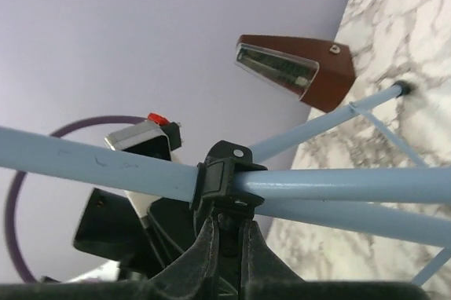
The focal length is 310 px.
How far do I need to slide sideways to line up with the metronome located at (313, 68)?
right 11.4 centimeters

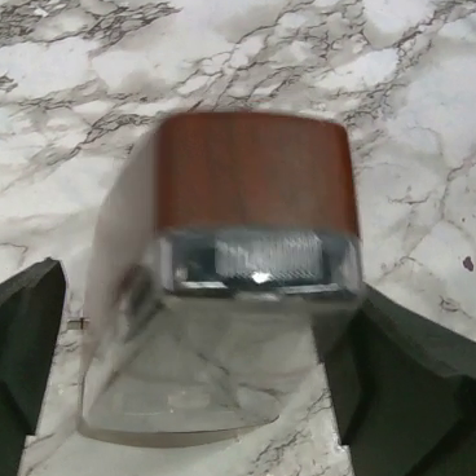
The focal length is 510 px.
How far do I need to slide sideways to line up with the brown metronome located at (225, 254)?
right 0.9 centimeters

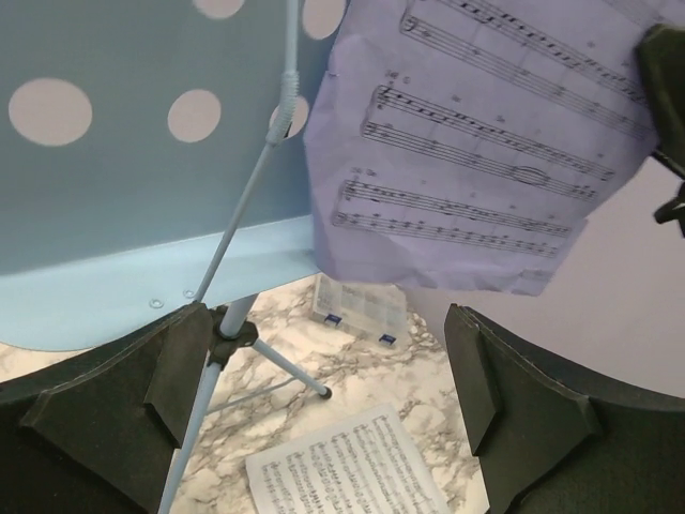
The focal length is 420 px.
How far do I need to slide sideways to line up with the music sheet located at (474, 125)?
right 6.5 centimeters

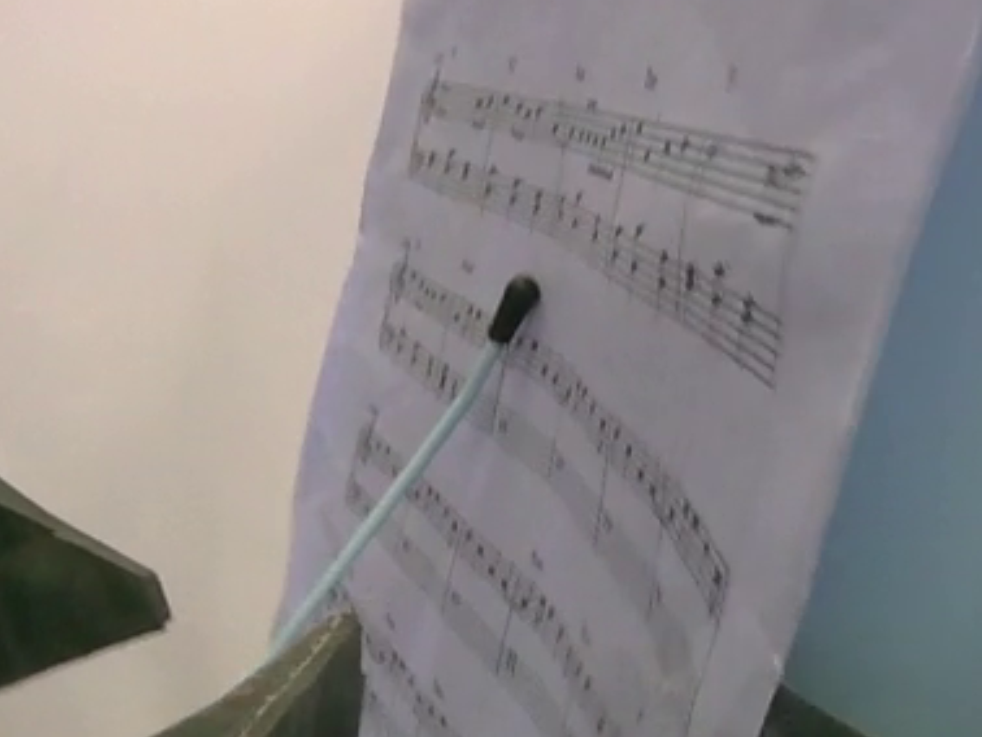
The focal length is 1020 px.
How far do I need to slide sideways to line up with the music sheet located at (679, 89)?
right 2.2 centimeters

